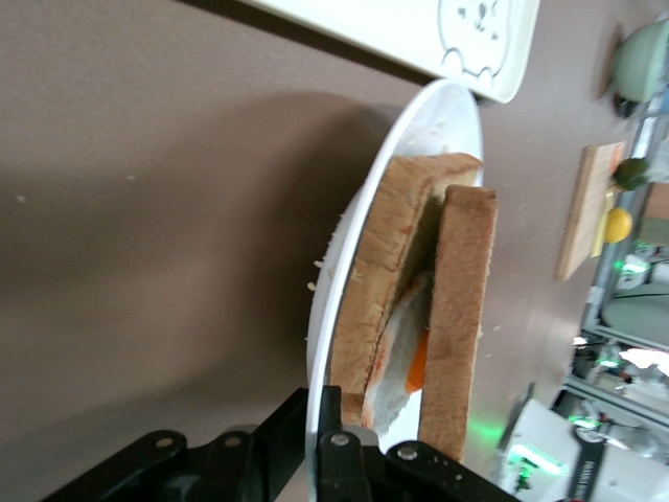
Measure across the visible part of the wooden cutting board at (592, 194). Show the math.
True span ≈ 24.7 cm
Edge pixels: (575, 270), (604, 144)
Span in pixels = sqrt((604 - 575)^2 + (270 - 144)^2) = 129 px
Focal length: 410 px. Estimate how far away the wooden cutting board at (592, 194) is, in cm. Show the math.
Depth = focal length * true span / span in pixels = 410 * 24.7 / 129 = 78.5 cm
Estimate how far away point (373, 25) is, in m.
0.187
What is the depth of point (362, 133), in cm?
20.4
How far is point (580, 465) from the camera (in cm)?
80.8
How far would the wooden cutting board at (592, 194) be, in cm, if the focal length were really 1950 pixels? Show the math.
Depth = focal length * true span / span in pixels = 1950 * 24.7 / 129 = 373.4 cm
